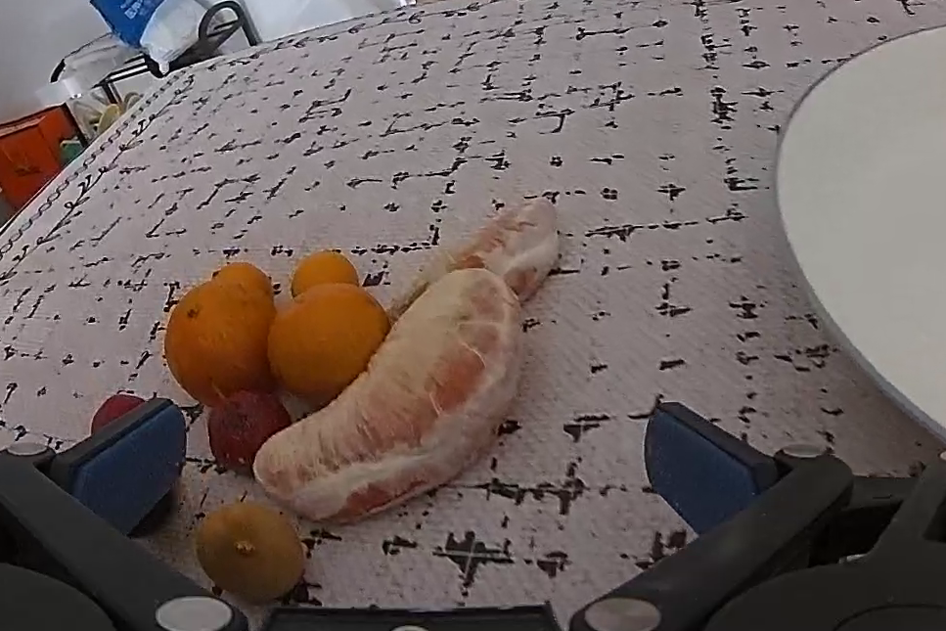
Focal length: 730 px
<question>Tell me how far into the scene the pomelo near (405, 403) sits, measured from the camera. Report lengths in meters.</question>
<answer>Somewhere near 0.184 metres.</answer>
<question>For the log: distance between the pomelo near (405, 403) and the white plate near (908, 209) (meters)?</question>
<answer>About 0.159 metres apart.</answer>
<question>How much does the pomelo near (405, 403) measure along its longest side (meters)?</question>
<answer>0.080 metres or so.</answer>
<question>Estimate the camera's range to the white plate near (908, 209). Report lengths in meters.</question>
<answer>Maybe 0.183 metres.</answer>
